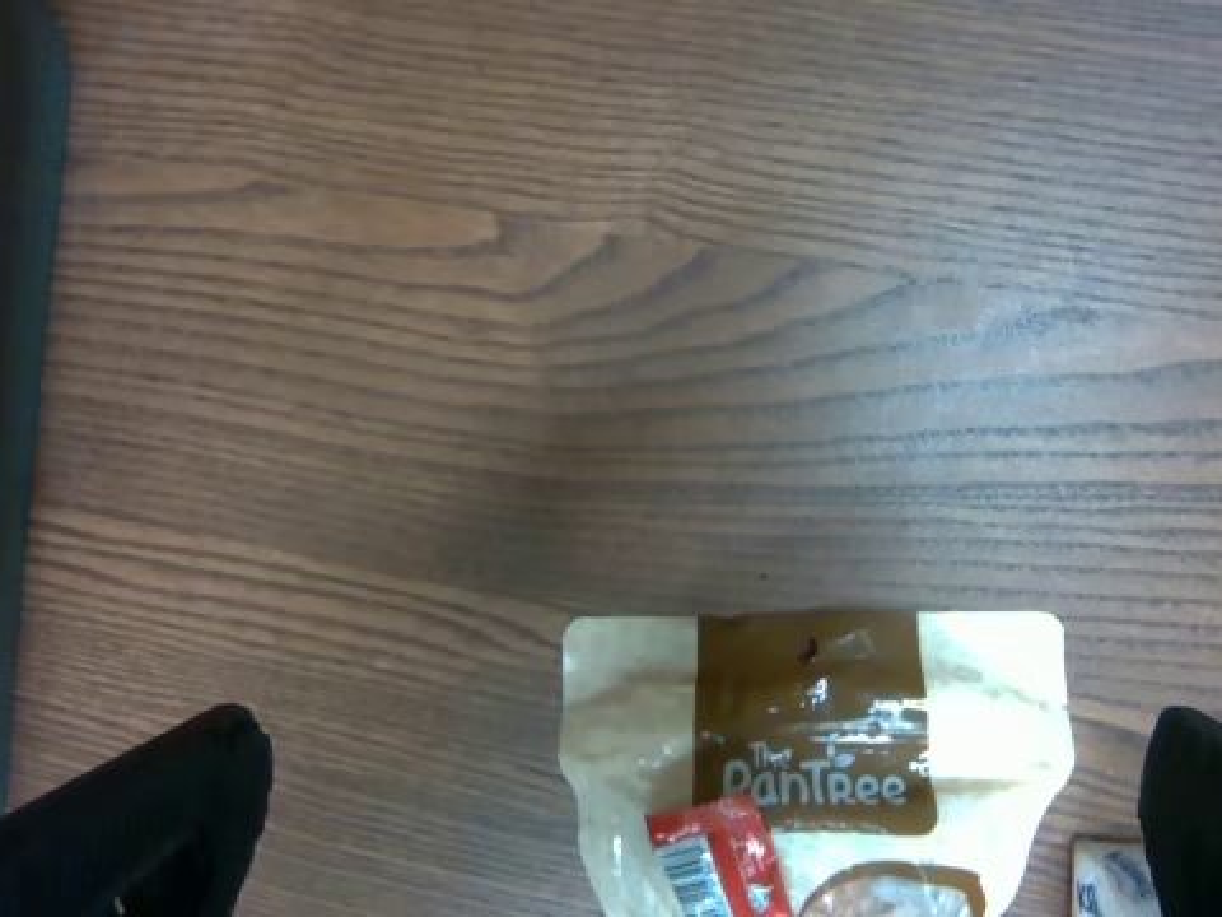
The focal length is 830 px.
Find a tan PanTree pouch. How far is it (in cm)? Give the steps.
Pixel: (877, 717)
Endpoints: (561, 764), (1073, 764)
Apparent span = 1073 − 561 = 512 px
Physical span ≈ 15.6 cm
Distance from the camera = focal length × physical span / apparent span = 830 × 15.6 / 512 = 25.3 cm
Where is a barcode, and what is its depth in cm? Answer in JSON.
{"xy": [683, 857], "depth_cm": 23.9}
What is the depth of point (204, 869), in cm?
8.5
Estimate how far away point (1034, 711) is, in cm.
25.1
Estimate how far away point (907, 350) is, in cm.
25.5
